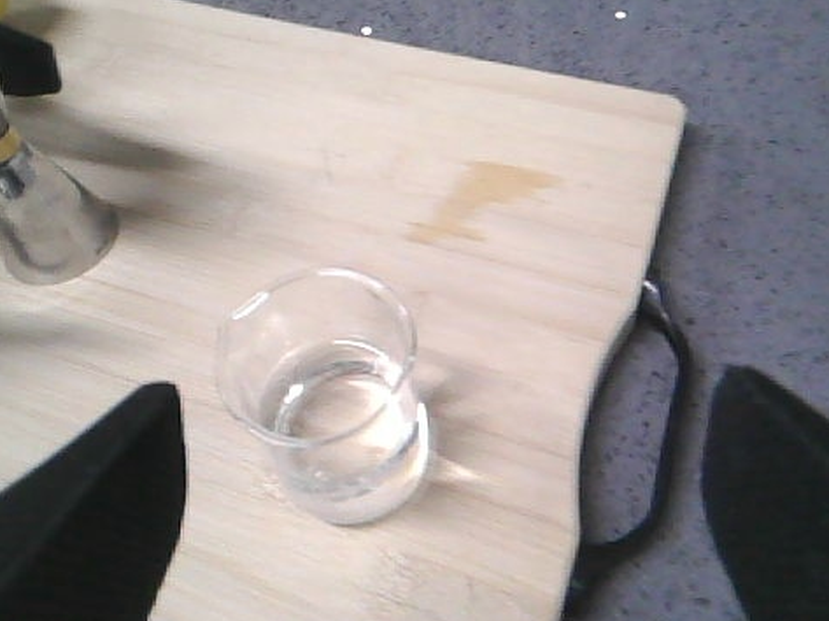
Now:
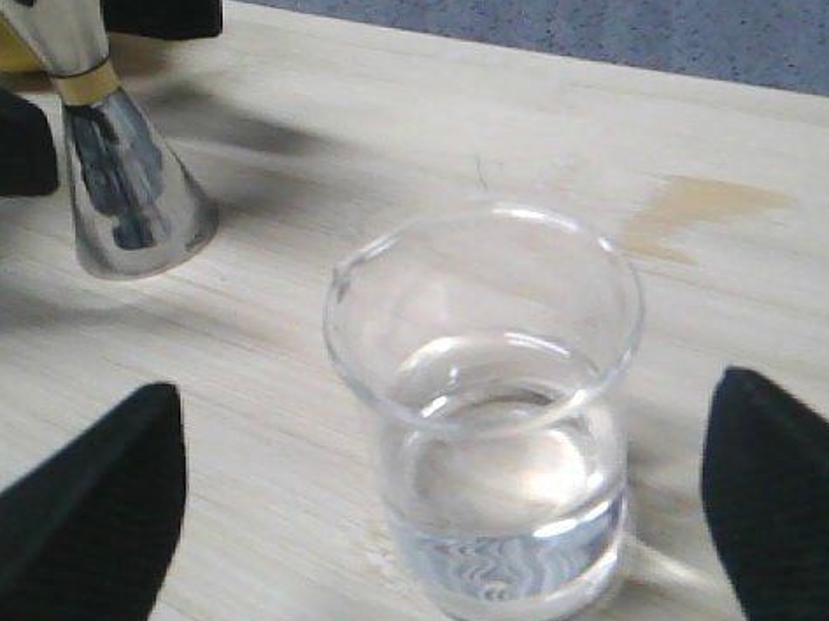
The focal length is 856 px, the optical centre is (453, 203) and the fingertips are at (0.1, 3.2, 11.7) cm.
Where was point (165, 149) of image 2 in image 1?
[64, 179]
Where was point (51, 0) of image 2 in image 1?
out of view
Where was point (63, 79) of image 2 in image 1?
out of view
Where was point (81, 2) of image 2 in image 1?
out of view
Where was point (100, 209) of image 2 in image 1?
[20, 235]
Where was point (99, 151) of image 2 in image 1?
[12, 195]
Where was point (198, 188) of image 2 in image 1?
[96, 200]
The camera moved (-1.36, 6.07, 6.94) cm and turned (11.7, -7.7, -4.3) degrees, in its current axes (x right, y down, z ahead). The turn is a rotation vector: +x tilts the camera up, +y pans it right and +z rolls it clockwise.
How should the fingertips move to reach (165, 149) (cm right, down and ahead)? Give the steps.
Match in image 1: (64, 179)
Lens distortion: small
With the camera's turn undone = (64, 179) rotated by (-11.7, 7.7, 4.3) degrees = (188, 328)
Disparity in y = 328 - 149 = 179 px
Pixels from centre = 328 - 203 = 125 px
Depth = (focal length × move down - pixels from centre × move ahead) / disparity = (856 × 6.07 - 125 × 6.94) / 179 = (5195.92 - 867.5) / 179 = 4328.42 / 179 = 24.2 cm
Right of the camera = (x - centre x) × depth / focal length = (165 - 453) × 24.2 / 856 = -8.1 cm
Down from the camera = (y - centre y) × depth / focal length = (149 - 203) × 24.2 / 856 = -1.5 cm
Offset = (right, down, depth) - fingertips = (-8.1, -1.5, 24.2) - (0.1, 3.2, 11.7) = (-8.2, -4.7, 12.5) cm
Between the fingers? no
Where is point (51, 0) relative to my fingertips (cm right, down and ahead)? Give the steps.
Match in image 1: out of view, so can't triangulate
Depth ≈ 19.6 cm
Right of the camera = (x - centre x) × depth / focal length = (51 - 453) × 19.6 / 856 = -9.2 cm
Down from the camera = (y - centre y) × depth / focal length = (0 - 203) × 19.6 / 856 = -4.6 cm
Offset = (right, down, depth) - fingertips = (-9.2, -4.6, 19.6) - (0.1, 3.2, 11.7) = (-9.3, -7.8, 7.9) cm
Between the fingers? no
